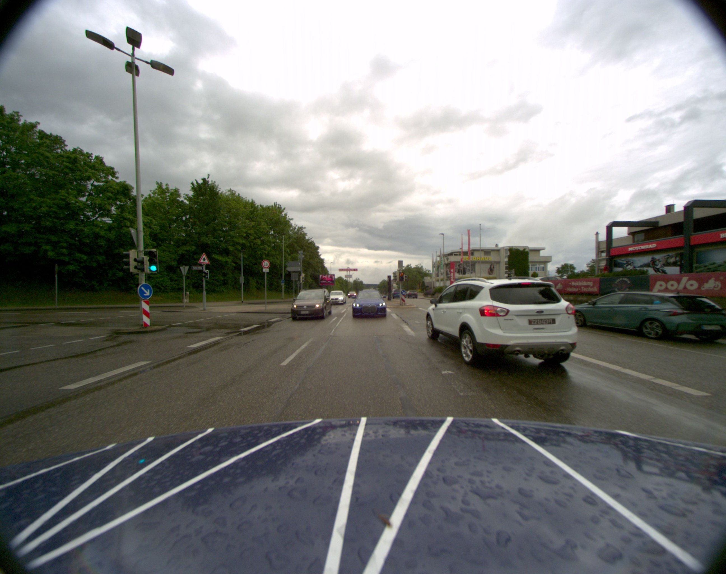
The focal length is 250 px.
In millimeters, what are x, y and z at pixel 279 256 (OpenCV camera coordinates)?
(-13645, -5259, 40840)

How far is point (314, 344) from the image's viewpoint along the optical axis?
7.78 meters

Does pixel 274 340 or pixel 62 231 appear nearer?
pixel 274 340

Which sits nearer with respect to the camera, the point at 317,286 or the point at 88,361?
the point at 88,361

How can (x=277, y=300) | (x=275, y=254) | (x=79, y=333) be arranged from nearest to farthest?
(x=79, y=333)
(x=277, y=300)
(x=275, y=254)

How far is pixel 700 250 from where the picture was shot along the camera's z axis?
22641 mm

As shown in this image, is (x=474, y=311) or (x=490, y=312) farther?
(x=474, y=311)

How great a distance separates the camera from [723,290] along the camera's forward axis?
9.46 m

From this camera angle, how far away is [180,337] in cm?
924

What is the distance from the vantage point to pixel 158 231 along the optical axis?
28297 mm

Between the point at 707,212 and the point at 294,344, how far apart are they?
42483mm

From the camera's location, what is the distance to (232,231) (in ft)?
111

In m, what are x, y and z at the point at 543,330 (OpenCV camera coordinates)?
(2.87, 0.65, 4.09)

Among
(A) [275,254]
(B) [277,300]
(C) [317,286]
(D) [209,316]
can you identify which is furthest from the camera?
(C) [317,286]

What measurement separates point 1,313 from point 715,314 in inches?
1255

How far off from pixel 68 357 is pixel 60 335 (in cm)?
441

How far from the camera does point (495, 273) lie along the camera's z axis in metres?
68.3

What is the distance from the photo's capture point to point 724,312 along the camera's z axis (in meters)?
6.47

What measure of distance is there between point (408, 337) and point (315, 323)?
5745 millimetres

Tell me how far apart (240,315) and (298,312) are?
17.2ft

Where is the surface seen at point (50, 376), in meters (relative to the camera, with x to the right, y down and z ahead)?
(-6.45, 1.78, 5.23)

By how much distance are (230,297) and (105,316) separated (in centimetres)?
2079

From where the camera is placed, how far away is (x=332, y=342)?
8038 mm
